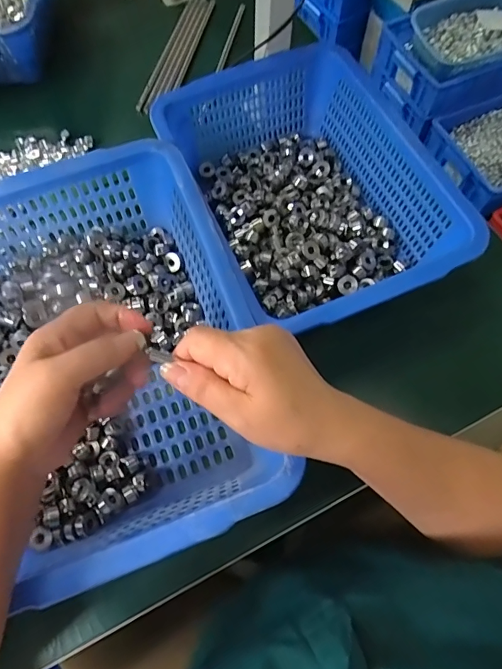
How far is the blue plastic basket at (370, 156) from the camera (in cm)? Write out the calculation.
Opposite edges: (247, 62), (396, 297)
Physical size ≈ 29.5 cm
Apparent size = √((396 - 247)² + (297 - 62)²) = 278 px
Focal length ≈ 440 px
Depth = focal length × physical size / apparent size = 440 × 29.5 / 278 = 46.7 cm
